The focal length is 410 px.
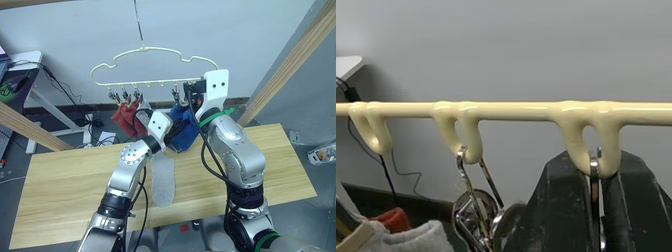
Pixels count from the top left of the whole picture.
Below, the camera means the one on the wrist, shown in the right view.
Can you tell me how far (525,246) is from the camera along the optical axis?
0.07m

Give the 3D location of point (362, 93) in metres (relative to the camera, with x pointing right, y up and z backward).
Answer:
(-0.366, 0.086, -1.097)

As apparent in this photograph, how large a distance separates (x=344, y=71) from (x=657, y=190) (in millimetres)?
983

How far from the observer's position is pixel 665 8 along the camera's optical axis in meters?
0.63

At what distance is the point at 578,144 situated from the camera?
0.279 ft

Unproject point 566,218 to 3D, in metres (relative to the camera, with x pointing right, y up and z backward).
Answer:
(0.011, -0.016, -0.069)

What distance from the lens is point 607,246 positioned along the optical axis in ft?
0.24

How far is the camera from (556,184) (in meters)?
0.08

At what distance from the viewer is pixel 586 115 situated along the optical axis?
0.269ft

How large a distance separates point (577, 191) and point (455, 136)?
0.04m

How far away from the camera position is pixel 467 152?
0.361ft

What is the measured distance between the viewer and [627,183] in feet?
0.26
